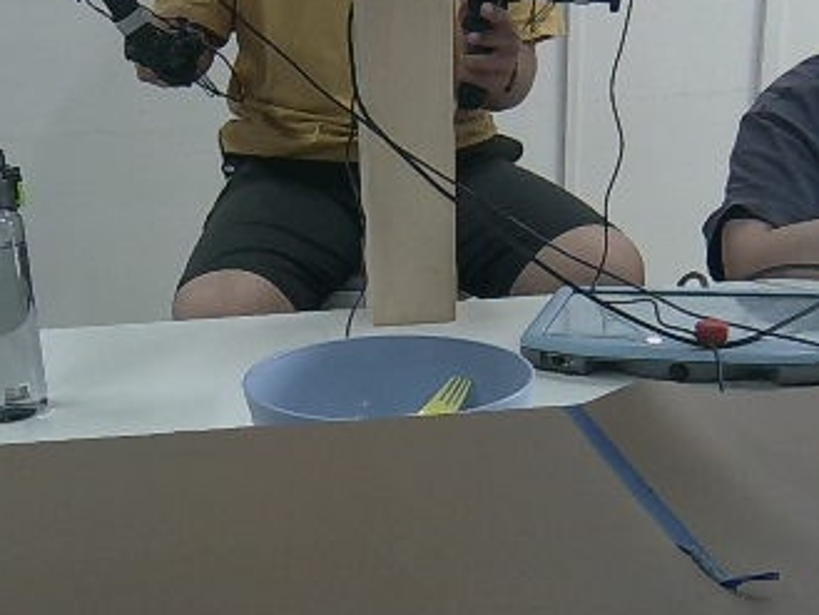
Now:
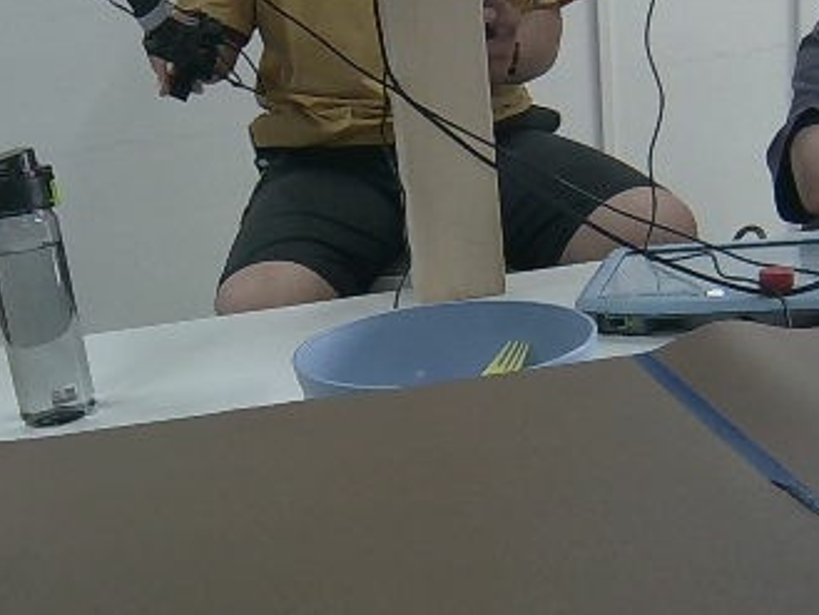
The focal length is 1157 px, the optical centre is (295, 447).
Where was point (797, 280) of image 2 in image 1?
[731, 334]
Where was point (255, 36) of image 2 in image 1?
[232, 39]
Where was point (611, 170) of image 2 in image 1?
[565, 208]
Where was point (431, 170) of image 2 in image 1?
[391, 196]
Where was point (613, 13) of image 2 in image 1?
[582, 55]
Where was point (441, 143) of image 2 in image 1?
[403, 171]
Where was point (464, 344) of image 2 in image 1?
[409, 377]
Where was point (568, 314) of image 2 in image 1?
[509, 357]
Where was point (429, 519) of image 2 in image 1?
[358, 558]
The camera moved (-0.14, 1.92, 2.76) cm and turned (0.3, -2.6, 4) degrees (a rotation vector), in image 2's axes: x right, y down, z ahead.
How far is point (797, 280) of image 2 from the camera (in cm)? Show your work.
Match in image 1: (731, 334)
Lens distortion: small
Without the rotation = (731, 334) rotated by (-0.3, 2.6, -4) degrees = (783, 306)
Shift in y = 306 - 280 = 26 px
Pixels from centre = 306 - 447 = -141 px
Depth = (focal length · move down - pixels from centre · move ahead) / shift = (1157 · 1.92 - (-141) · 2.76) / 26 = (2221.44 - (-389.16)) / 26 = 2610.6 / 26 = 100.4 cm
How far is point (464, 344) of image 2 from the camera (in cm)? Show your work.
Match in image 1: (409, 377)
Lens distortion: small
Without the rotation = (409, 377) rotated by (-0.3, 2.6, -4) degrees = (457, 373)
Shift in y = 373 - 344 = 29 px
Pixels from centre = 373 - 447 = -74 px
Depth = (focal length · move down - pixels from centre · move ahead) / shift = (1157 · 1.92 - (-74) · 2.76) / 29 = (2221.44 - (-204.24)) / 29 = 2425.68 / 29 = 83.6 cm
